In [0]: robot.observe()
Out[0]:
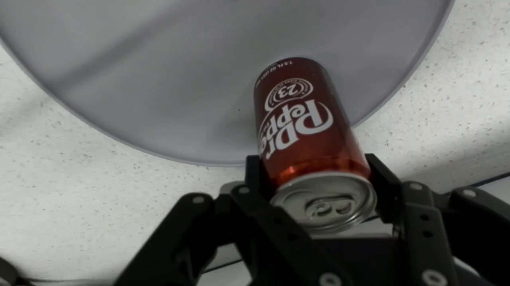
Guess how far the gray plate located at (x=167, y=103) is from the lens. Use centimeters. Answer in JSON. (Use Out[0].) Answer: {"estimate_cm": 22.1}
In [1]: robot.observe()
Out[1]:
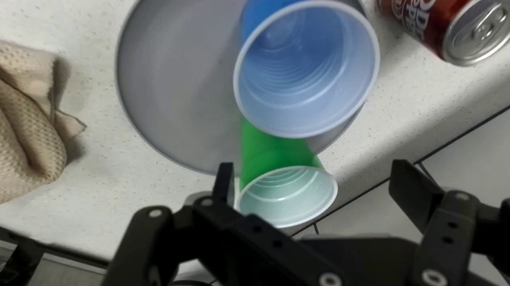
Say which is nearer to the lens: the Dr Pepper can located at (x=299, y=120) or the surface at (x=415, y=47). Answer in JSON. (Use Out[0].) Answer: {"estimate": "Dr Pepper can located at (x=299, y=120)"}
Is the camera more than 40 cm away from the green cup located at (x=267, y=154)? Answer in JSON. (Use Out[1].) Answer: {"estimate": false}
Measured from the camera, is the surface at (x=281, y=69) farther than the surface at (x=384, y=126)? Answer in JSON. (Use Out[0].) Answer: {"estimate": false}
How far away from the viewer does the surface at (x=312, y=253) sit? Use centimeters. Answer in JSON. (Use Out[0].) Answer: {"estimate_cm": 7.7}
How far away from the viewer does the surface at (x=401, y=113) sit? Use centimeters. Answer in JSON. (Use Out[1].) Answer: {"estimate_cm": 37.9}
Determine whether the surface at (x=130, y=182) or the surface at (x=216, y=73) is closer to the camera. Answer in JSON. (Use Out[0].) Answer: {"estimate": "surface at (x=216, y=73)"}
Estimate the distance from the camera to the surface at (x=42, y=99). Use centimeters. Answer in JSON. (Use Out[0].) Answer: {"estimate_cm": 21.9}
